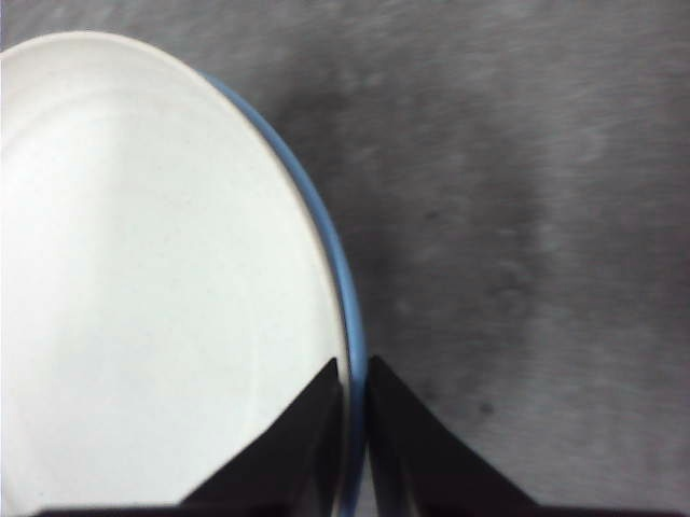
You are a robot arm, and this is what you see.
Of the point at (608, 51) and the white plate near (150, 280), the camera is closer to the white plate near (150, 280).
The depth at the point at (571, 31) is 22 centimeters.
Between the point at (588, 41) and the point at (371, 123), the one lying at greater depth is the point at (371, 123).
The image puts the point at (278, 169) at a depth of 12 centimeters.
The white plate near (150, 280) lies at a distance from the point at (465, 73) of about 17 centimeters.
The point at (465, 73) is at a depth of 23 centimeters.
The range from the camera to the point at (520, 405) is 19 centimeters.
